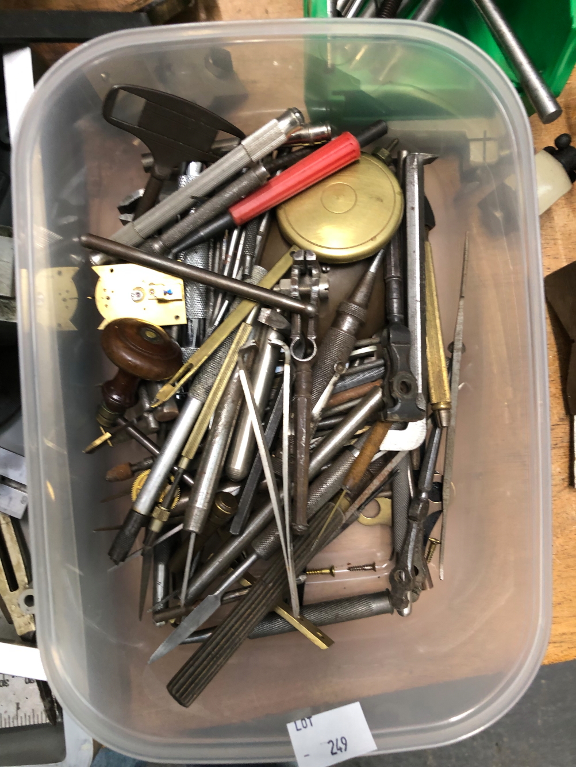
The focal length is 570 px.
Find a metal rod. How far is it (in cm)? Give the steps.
Pixel: (453, 410)
Edges: (441, 579), (465, 238)
Apparent size = √((465 − 441)² + (579 − 238)²) = 342 px
Physical size ≈ 13.5 cm
Distance = focal length × physical size ÷ apparent size = 570 × 13.5 ÷ 342 = 22.5 cm
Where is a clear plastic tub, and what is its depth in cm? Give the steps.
Pixel: (491, 439)
Edges: (265, 25), (287, 755)
Apparent size = √((287 − 265)² + (755 − 25)²) = 730 px
Physical size ≈ 27.2 cm
Distance = focal length × physical size ÷ apparent size = 570 × 27.2 ÷ 730 = 21.2 cm
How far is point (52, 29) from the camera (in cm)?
20.8
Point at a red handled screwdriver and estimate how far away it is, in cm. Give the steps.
Pixel: (290, 182)
Edges: (173, 250), (387, 124)
Apparent size = √((387 − 173)² + (250 − 124)²) = 248 px
Physical size ≈ 9.7 cm
Distance = focal length × physical size ÷ apparent size = 570 × 9.7 ÷ 248 = 22.3 cm
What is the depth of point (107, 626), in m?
0.217
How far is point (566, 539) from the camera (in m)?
0.223
